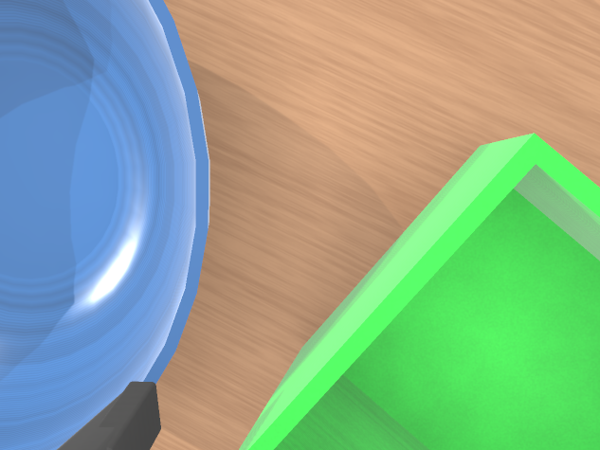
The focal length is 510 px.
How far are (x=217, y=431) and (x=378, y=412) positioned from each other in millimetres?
59

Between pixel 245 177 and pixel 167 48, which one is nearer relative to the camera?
pixel 167 48

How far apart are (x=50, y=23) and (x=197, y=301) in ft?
0.329

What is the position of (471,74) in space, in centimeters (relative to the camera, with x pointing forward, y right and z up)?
(14.8, 5.1, 4.5)

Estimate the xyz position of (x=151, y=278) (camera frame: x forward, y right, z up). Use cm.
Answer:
(16.1, -4.6, -1.6)

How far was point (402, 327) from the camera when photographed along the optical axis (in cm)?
15.9

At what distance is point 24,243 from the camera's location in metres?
0.185

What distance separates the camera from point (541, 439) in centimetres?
15.3

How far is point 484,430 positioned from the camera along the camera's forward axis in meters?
0.157

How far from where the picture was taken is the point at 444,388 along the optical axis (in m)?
0.158

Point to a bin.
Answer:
(511, 327)

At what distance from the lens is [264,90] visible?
163 millimetres

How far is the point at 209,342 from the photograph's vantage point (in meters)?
0.178

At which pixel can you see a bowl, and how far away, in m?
[61,212], 0.180 m

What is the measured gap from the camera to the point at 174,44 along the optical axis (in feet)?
0.373

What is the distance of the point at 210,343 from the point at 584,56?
147mm

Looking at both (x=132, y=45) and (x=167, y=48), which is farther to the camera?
(x=132, y=45)

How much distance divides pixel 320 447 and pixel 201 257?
0.055 metres
